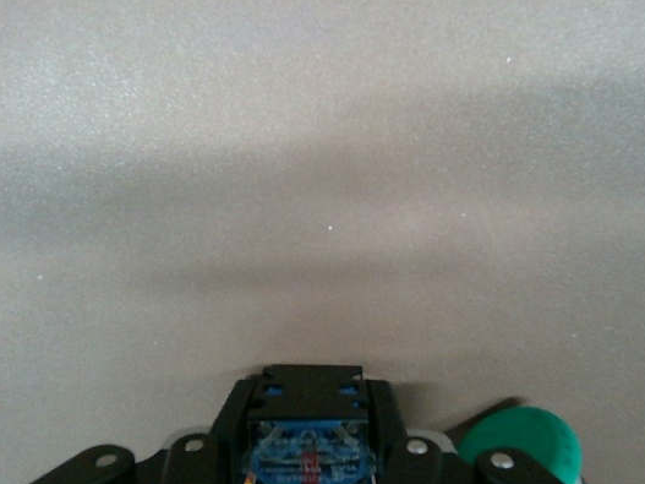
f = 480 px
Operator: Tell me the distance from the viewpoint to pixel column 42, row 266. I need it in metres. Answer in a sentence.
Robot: Seen from the camera, pixel column 42, row 266 lies at a depth of 0.155 m.
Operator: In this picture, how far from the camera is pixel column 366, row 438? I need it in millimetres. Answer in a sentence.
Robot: Pixel column 366, row 438 appears at a camera distance of 127 mm.
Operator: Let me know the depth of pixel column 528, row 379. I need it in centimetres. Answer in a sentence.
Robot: The camera sees pixel column 528, row 379 at a depth of 14.5 cm.
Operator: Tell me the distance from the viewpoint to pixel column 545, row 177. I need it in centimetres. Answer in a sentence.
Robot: From the viewpoint of this photo, pixel column 545, row 177 is 12.9 cm away.
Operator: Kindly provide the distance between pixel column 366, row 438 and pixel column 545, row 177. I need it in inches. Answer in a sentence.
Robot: Going straight from pixel column 366, row 438 to pixel column 545, row 177 covers 3.4 in.
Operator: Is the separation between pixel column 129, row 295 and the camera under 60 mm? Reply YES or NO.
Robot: NO
